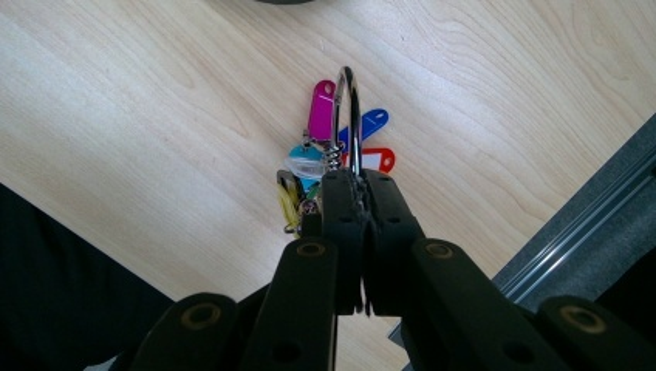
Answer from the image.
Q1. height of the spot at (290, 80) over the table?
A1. 0.0 centimeters.

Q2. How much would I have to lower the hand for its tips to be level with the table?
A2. 13.8 centimeters.

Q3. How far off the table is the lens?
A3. 24.5 centimeters.

